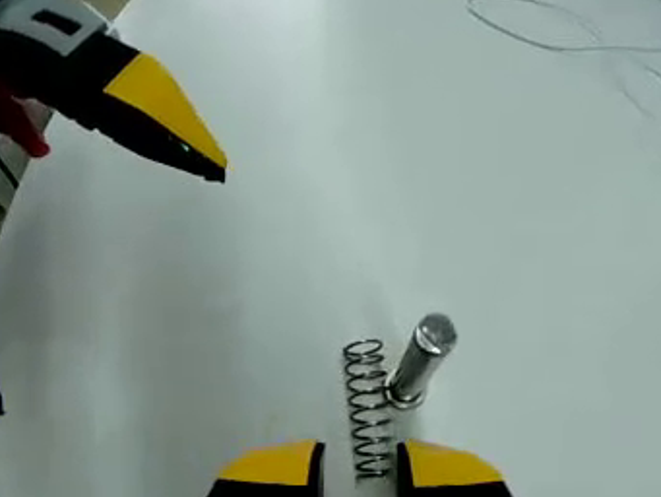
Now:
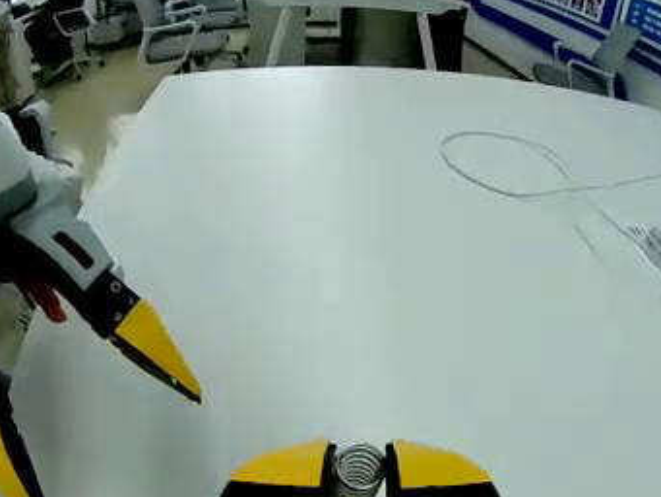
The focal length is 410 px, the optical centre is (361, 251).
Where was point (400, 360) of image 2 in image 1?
[446, 194]
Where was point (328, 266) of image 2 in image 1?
[351, 101]
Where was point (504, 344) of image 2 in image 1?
[563, 184]
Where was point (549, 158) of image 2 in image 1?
[578, 23]
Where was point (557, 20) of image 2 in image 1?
out of view
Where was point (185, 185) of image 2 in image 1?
[181, 45]
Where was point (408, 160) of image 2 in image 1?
[429, 11]
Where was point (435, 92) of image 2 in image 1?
out of view
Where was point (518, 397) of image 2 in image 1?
[587, 241]
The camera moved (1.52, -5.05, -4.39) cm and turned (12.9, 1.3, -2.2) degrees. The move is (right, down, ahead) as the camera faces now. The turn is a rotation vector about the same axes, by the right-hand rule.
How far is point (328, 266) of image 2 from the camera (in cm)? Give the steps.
Match in image 1: (351, 101)
Lens distortion: too large to triangulate
Depth by eye ≈ 31.4 cm
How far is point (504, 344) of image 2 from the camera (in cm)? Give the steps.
Match in image 1: (563, 184)
Lens distortion: too large to triangulate
Depth by eye ≈ 27.2 cm
